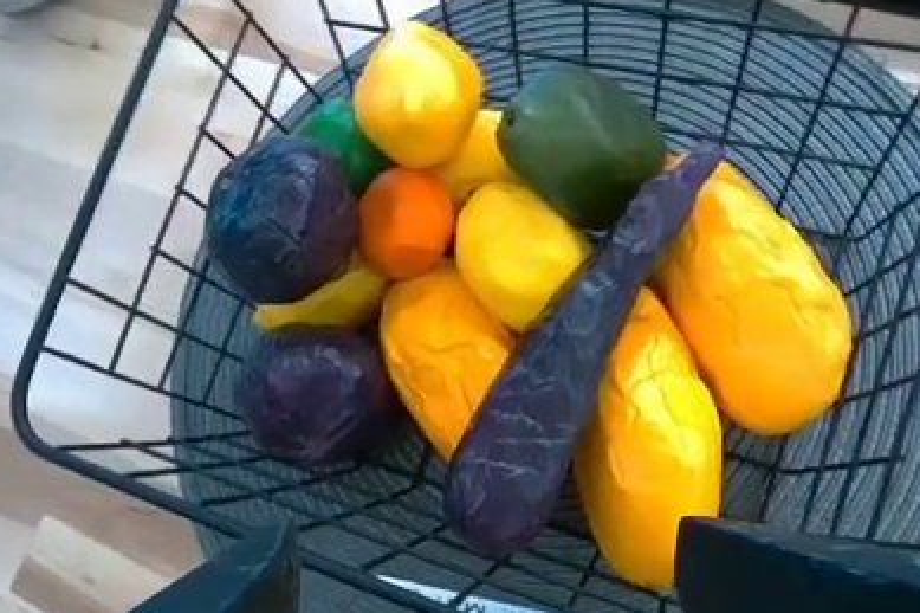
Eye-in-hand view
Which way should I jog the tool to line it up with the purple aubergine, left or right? right
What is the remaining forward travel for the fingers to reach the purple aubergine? approximately 14.9 cm
